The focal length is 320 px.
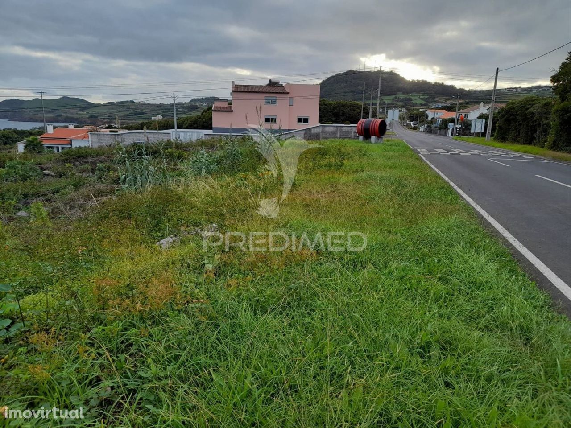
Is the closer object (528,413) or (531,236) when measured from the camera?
(528,413)

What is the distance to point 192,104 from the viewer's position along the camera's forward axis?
196 feet

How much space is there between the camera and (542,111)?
66.3 feet

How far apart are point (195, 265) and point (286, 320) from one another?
1507 mm

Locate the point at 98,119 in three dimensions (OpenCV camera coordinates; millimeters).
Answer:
(-38174, -19383, 66188)

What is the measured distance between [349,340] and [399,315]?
1.88 ft

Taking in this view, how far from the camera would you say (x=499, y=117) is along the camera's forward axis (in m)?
26.2

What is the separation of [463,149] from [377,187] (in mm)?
16500

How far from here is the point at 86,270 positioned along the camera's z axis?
357 centimetres

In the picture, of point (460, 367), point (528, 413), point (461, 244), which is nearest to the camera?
point (528, 413)

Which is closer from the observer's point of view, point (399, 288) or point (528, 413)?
point (528, 413)

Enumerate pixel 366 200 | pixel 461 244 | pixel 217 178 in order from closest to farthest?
pixel 461 244, pixel 366 200, pixel 217 178

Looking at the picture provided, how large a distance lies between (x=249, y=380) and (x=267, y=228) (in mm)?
3014

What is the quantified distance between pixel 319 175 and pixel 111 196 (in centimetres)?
545

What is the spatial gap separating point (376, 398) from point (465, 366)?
778 millimetres

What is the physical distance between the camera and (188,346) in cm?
247

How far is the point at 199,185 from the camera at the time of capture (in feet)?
25.6

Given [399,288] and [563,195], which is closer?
[399,288]

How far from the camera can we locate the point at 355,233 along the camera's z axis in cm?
473

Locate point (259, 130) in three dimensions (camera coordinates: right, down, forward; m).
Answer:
(-0.93, -2.97, 11.54)

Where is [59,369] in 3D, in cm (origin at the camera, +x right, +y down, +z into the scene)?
(-152, 105, 218)

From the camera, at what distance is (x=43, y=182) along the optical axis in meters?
11.2

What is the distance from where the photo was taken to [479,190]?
823 cm
